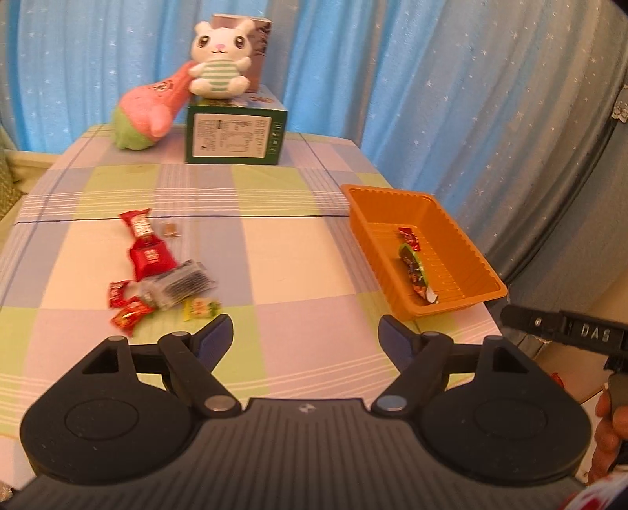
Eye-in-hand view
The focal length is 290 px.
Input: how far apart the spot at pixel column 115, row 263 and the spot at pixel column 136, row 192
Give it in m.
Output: 0.165 metres.
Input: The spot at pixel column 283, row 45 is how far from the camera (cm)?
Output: 65.4 centimetres.
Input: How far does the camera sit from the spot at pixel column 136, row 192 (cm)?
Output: 44.8 centimetres.
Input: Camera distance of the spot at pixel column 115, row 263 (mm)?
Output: 340 millimetres.
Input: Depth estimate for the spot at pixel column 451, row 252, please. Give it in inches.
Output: 19.4 inches.
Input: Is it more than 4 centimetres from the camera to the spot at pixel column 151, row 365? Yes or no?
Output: Yes.
